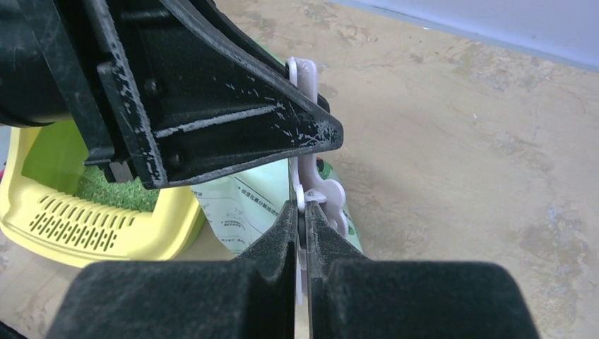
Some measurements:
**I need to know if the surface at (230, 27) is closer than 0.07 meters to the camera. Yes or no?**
no

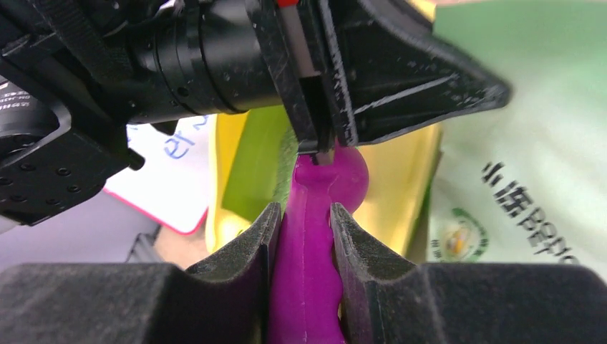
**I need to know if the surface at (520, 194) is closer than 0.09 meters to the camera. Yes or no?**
no

